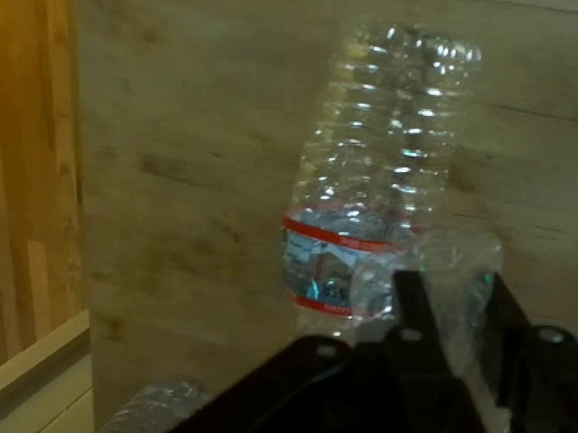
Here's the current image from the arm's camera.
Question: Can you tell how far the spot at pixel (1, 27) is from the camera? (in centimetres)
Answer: 149.0 centimetres

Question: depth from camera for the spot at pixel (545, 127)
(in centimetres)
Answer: 28.2 centimetres

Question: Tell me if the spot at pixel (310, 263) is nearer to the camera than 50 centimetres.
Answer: yes

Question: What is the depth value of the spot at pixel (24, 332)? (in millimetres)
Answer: 1822 millimetres

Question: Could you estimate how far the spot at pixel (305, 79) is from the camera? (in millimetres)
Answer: 320 millimetres

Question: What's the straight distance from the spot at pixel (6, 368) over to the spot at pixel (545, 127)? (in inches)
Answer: 31.1 inches

